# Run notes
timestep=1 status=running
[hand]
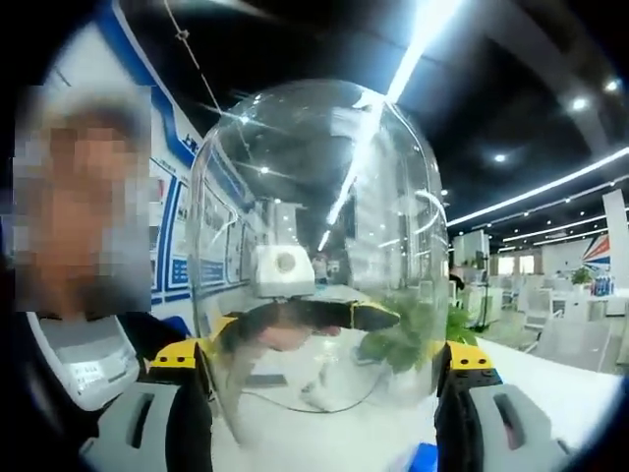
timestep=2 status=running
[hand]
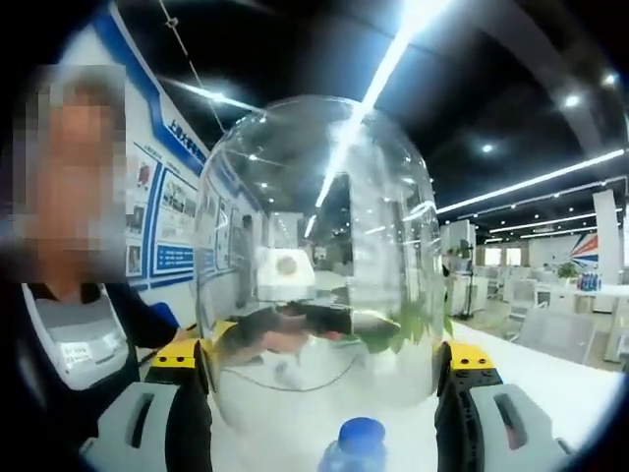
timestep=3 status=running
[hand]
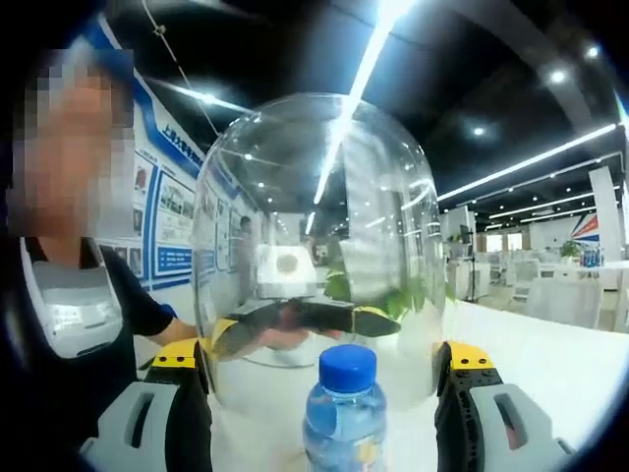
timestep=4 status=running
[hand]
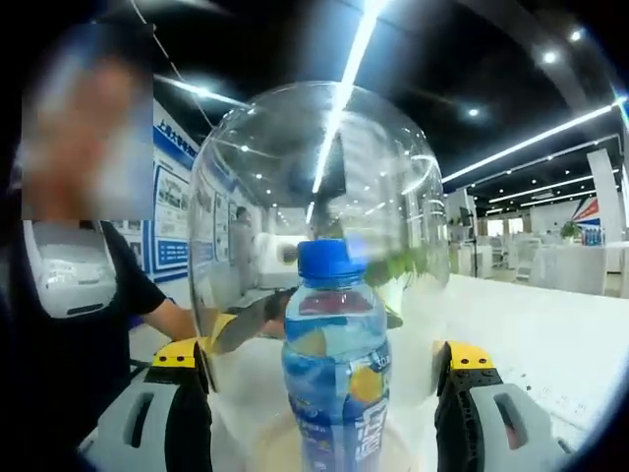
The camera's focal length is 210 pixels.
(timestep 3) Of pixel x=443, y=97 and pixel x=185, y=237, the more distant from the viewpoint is pixel x=185, y=237.
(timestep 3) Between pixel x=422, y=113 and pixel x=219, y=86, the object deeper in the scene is pixel x=422, y=113.
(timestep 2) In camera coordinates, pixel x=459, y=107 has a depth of 1.53 meters.
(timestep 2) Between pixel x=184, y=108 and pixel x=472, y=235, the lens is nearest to pixel x=184, y=108.
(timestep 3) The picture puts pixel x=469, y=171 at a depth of 2.85 meters.
